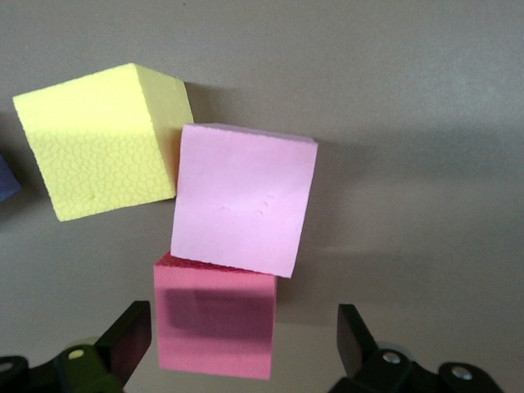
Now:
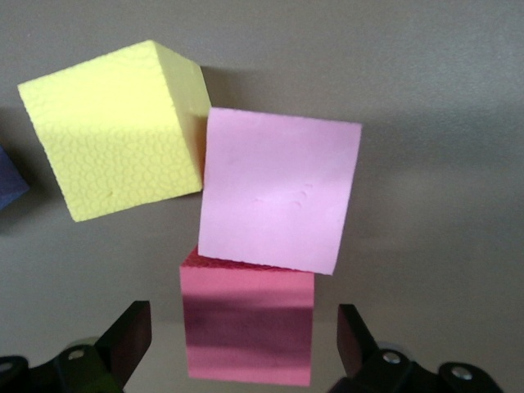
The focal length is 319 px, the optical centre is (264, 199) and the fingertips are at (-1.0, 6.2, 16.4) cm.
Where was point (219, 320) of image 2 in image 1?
[189, 316]
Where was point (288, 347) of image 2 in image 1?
[250, 344]
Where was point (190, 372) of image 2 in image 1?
[160, 363]
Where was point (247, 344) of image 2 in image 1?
[214, 339]
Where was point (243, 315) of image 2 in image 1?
[210, 312]
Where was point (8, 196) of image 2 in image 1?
[1, 195]
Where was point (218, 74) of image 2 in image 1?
[200, 90]
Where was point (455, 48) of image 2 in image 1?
[415, 76]
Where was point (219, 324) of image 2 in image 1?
[189, 320]
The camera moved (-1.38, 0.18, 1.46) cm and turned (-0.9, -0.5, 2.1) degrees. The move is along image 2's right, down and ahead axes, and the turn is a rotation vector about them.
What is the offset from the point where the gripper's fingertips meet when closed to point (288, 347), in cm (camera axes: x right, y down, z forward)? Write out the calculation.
Same point in image 1: (250, 344)
Lens distortion: small
With the camera's turn undone = (250, 344) rotated by (0.9, 0.5, -2.1) degrees = (258, 338)
Disparity in x = 258 - 288 = -30 px
Pixels from centre = 258 - 264 = -6 px
Depth = (focal length * move right - pixels from centre * move ahead) / disparity = (319 * (-1.38) - (-6) * 1.46) / (-30) = (-440.22 - (-8.76)) / (-30) = -431.46 / (-30) = 14.4 cm
Right of the camera = (x - centre x) * depth / focal length = (288 - 264) * 14.4 / 319 = 1.1 cm
Down from the camera = (y - centre y) * depth / focal length = (347 - 199) * 14.4 / 319 = 6.7 cm
From the fingertips = (right, down, depth) - fingertips = (1.1, 6.7, 14.4) - (-1.0, 6.2, 16.4) = (2.1, 0.5, -2.0) cm
Between the fingers? maybe
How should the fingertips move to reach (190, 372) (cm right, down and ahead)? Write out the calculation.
Same point in image 1: (160, 363)
Lens distortion: small
With the camera's turn undone = (160, 363) rotated by (0.9, 0.5, -2.1) degrees = (170, 360)
Disparity in x = 170 - 190 = -20 px
Pixels from centre = 170 - 264 = -94 px
Depth = (focal length * move right - pixels from centre * move ahead) / disparity = (319 * (-1.38) - (-94) * 1.46) / (-20) = (-440.22 - (-137.24)) / (-20) = -302.98 / (-20) = 15.1 cm
Right of the camera = (x - centre x) * depth / focal length = (190 - 264) * 15.1 / 319 = -3.5 cm
Down from the camera = (y - centre y) * depth / focal length = (372 - 199) * 15.1 / 319 = 8.2 cm
From the fingertips = (right, down, depth) - fingertips = (-3.5, 8.2, 15.1) - (-1.0, 6.2, 16.4) = (-2.5, 2.0, -1.3) cm
Between the fingers? no
